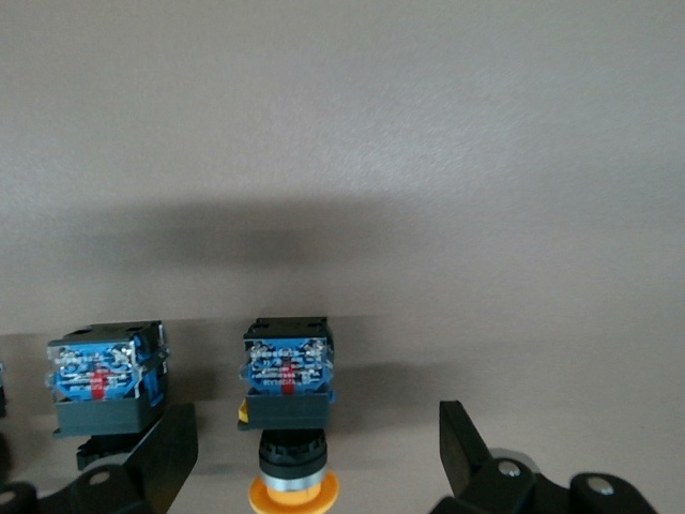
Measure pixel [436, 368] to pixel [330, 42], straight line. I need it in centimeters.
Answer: 15.1 centimeters
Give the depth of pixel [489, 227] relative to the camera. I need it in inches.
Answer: 7.2 inches
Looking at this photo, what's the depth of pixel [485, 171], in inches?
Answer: 7.1 inches
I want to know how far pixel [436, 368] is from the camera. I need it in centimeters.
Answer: 19.4 centimeters
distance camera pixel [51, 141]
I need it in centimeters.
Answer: 17.5 centimeters
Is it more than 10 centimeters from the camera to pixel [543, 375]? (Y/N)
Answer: Y
